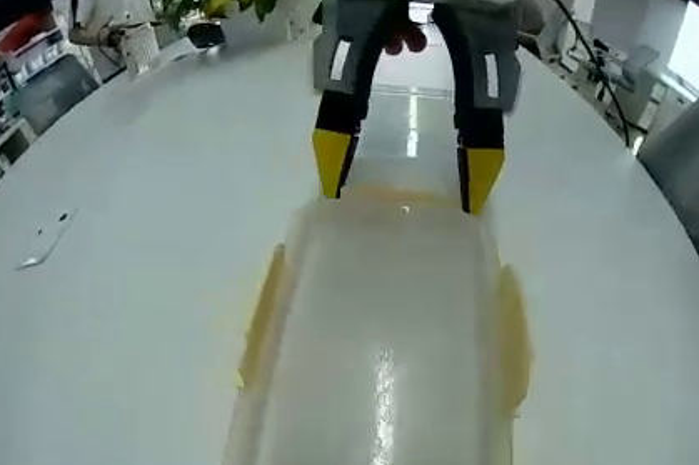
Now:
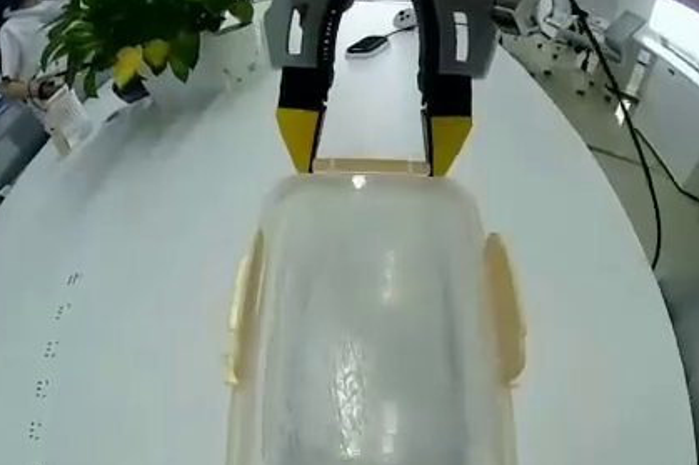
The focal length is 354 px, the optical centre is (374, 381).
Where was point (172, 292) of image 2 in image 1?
[247, 107]
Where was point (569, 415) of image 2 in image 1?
[567, 176]
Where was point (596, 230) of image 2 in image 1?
[579, 119]
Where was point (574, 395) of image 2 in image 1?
[568, 169]
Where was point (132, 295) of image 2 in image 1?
[209, 113]
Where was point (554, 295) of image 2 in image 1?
[545, 130]
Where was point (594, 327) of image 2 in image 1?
[579, 150]
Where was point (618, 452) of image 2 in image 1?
[616, 209]
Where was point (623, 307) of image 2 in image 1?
[603, 151]
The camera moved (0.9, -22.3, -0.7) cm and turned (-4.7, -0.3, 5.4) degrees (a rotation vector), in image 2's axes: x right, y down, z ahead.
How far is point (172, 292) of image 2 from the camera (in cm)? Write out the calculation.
In image 1: (247, 107)
Lens distortion: too large to triangulate
Depth by eye ≈ 25.7 cm
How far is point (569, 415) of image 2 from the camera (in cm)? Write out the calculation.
In image 1: (567, 176)
Lens distortion: too large to triangulate
Depth by eye ≈ 21.4 cm
